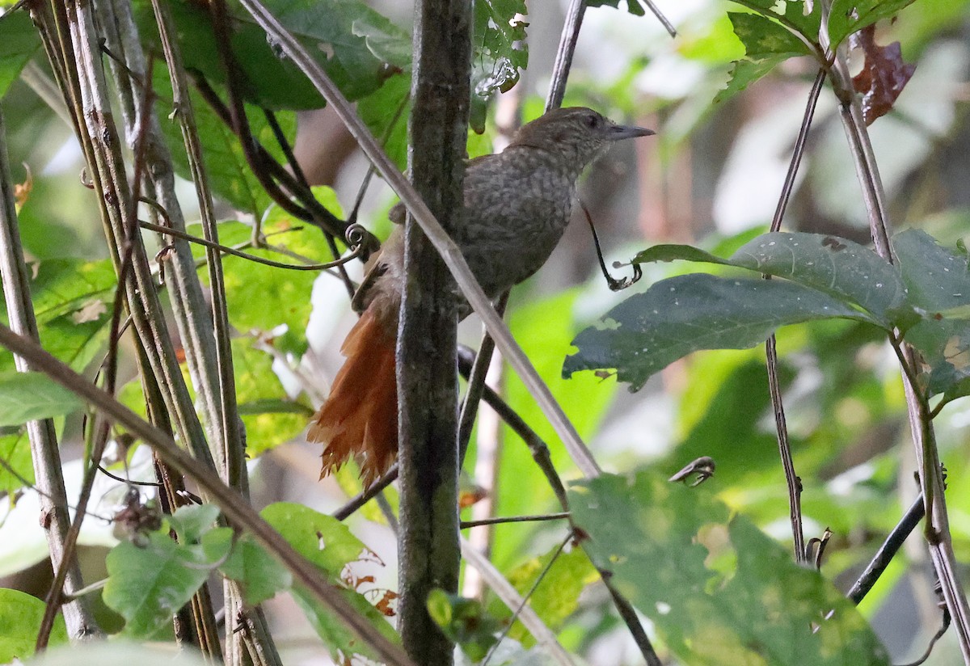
- At what distance from the camera does the vine stem located at 771,340 appear? I need it in m. Return JSON.
- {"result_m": 0.489}
